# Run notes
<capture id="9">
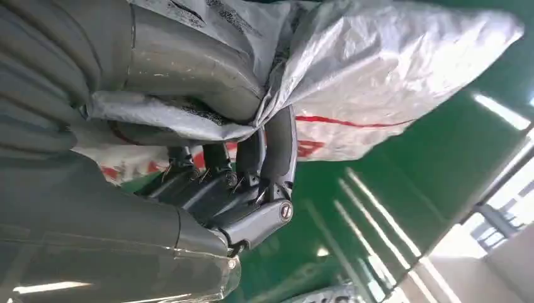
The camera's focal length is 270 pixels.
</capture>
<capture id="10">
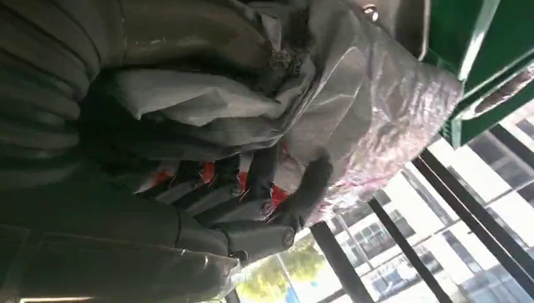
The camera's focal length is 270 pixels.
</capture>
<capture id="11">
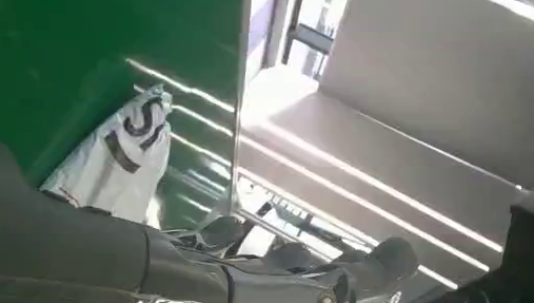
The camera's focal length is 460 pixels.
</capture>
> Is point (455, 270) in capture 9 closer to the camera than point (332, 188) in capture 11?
yes
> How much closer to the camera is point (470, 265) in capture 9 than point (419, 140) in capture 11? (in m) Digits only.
1.06
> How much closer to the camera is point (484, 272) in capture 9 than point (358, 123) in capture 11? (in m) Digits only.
1.20
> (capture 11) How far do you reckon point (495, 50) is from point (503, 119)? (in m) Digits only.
0.71
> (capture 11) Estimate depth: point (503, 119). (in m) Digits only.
3.70
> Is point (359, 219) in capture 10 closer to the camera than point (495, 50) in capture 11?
yes
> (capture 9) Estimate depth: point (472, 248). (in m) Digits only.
3.51
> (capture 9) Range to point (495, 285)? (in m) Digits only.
3.18
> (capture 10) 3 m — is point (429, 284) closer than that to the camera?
yes
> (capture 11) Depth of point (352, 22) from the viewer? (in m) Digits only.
3.78
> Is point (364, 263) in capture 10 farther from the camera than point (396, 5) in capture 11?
no
